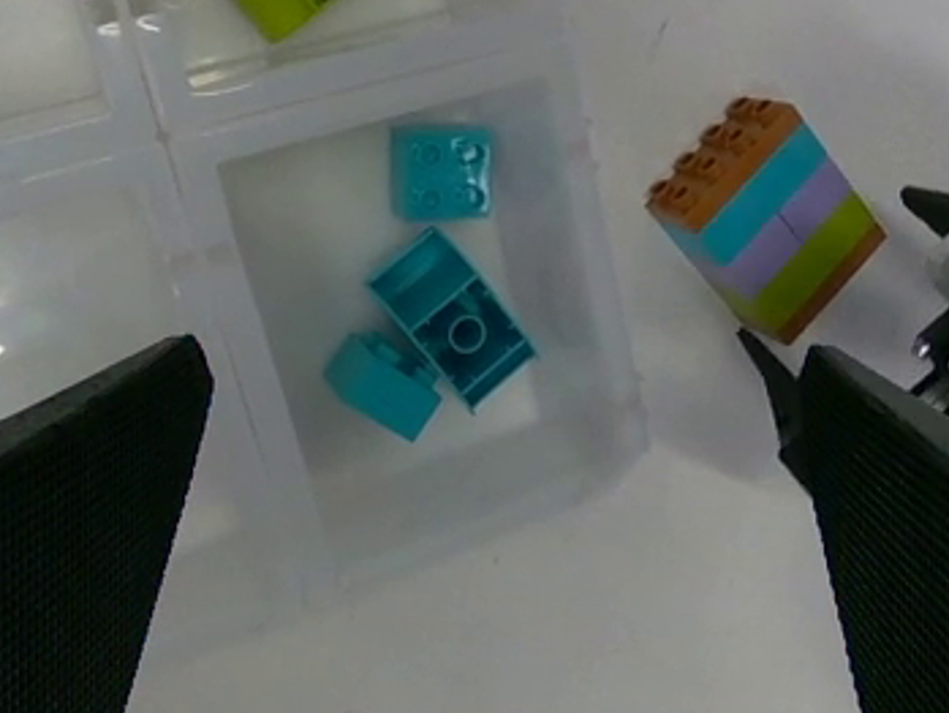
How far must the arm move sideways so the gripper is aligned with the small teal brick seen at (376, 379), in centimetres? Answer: 5.2 centimeters left
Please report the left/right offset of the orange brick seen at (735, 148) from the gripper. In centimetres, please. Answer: 7.9 centimeters right
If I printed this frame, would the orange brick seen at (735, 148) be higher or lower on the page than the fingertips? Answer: higher
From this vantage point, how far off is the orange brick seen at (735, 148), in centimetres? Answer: ~41.1 centimeters
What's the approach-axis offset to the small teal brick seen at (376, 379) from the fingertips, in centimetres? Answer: ~11.1 centimeters
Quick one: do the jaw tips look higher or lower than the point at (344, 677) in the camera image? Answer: higher
